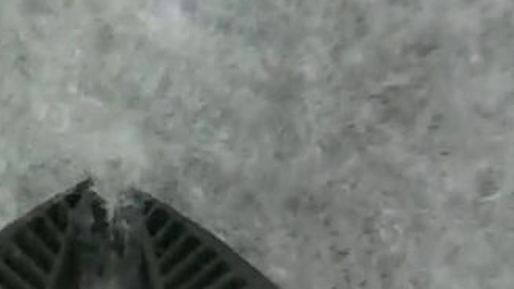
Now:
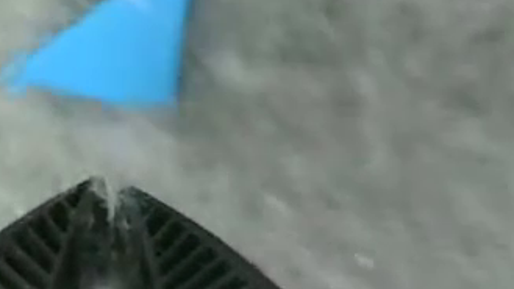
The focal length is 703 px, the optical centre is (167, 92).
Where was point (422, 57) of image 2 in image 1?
[363, 57]
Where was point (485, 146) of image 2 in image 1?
[415, 164]
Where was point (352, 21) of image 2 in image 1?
[298, 5]
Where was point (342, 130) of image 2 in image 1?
[277, 122]
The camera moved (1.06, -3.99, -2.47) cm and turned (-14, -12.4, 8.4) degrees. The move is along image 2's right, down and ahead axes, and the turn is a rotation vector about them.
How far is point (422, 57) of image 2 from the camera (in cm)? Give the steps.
Match in image 1: (363, 57)
Lens distortion: small
Without the rotation = (363, 57) rotated by (14, 12.4, -8.4) degrees = (534, -178)
Shift in y = -178 - 57 = -235 px
Pixels from centre = -178 - 92 = -270 px
Depth = (focal length · move down - pixels from centre · move ahead) / shift = (703 · (-3.99) - (-270) · (-2.47)) / (-235) = (-2804.97 - 666.9) / (-235) = -3471.87 / (-235) = 14.8 cm
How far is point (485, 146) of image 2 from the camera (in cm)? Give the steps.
Match in image 1: (415, 164)
Lens distortion: small
Without the rotation = (415, 164) rotated by (14, 12.4, -8.4) degrees = (604, -64)
Shift in y = -64 - 146 = -210 px
Pixels from centre = -64 - 92 = -156 px
Depth = (focal length · move down - pixels from centre · move ahead) / shift = (703 · (-3.99) - (-156) · (-2.47)) / (-210) = (-2804.97 - 385.32) / (-210) = -3190.29 / (-210) = 15.2 cm
